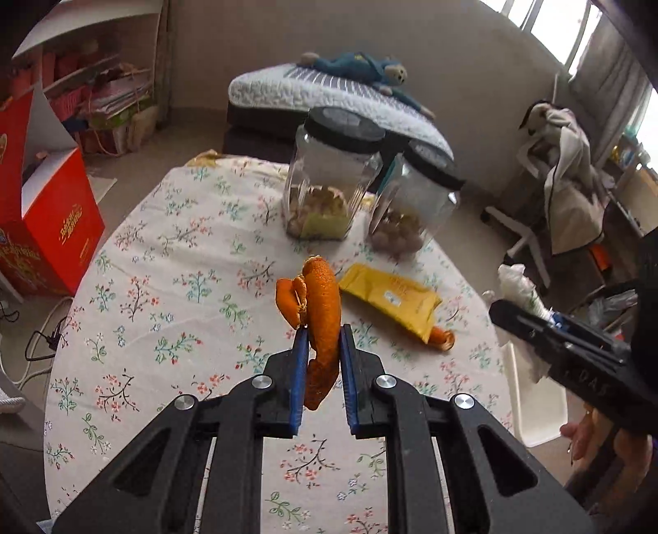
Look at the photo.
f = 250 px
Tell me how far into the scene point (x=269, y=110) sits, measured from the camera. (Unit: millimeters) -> approximately 466 mm
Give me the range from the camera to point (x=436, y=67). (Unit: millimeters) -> approximately 745 mm
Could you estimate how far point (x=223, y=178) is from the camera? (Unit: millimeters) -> approximately 361 mm
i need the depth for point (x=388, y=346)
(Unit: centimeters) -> approximately 28.2 cm
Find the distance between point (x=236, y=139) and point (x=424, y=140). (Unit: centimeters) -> approximately 44.8 cm
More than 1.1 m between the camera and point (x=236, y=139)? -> no
